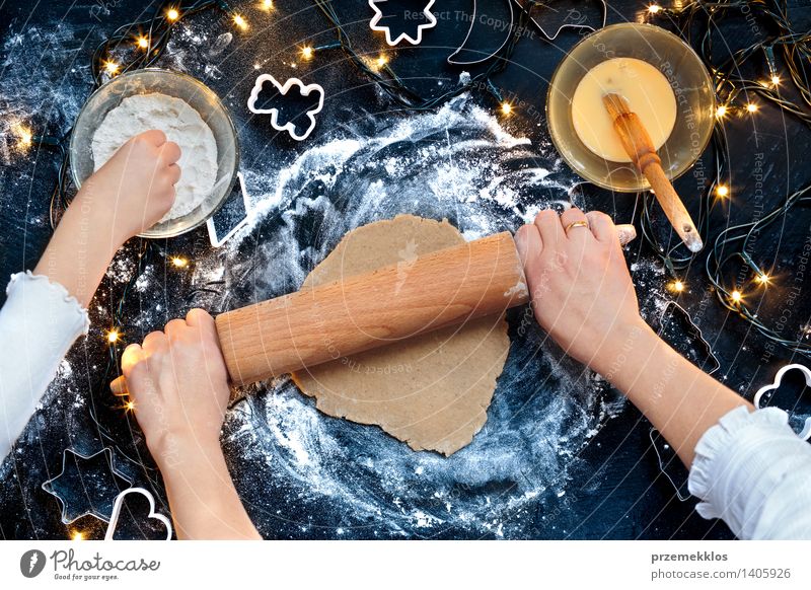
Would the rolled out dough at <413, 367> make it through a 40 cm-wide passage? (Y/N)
Y

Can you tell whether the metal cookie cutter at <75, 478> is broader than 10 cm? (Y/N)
N

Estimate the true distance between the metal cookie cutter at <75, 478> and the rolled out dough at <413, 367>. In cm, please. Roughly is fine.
31

